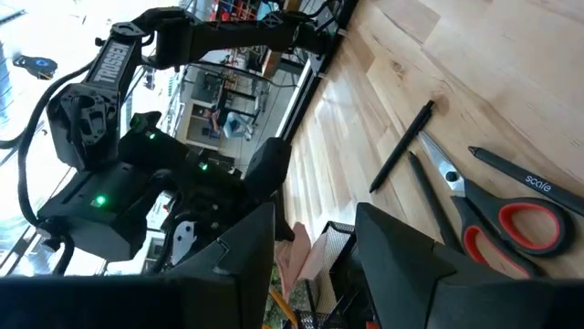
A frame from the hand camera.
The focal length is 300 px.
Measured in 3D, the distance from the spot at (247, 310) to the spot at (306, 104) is 77cm.
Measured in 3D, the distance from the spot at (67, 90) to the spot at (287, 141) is 67cm.
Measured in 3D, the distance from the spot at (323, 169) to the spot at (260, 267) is 54cm.
